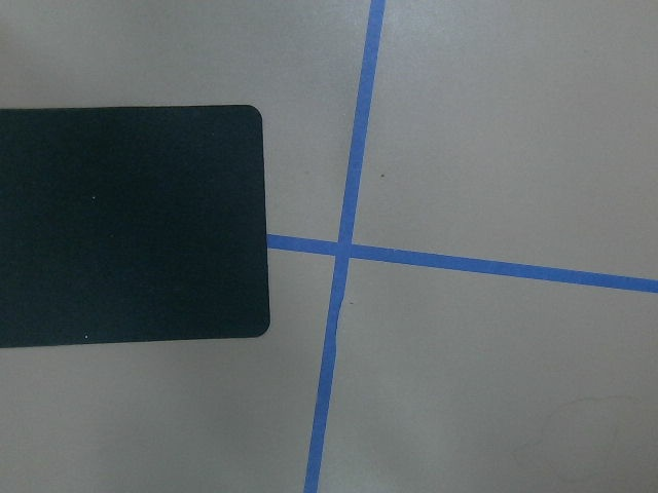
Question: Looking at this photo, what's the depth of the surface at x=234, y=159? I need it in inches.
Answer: 13.0 inches

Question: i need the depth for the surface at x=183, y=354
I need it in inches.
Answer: 13.5 inches

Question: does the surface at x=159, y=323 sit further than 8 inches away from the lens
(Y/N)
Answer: Y

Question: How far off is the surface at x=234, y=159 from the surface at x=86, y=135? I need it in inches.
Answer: 4.0 inches

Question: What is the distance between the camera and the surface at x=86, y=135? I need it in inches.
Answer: 12.7 inches

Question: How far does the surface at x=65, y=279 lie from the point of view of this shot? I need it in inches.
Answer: 13.0 inches

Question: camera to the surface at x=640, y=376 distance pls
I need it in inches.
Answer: 14.5 inches

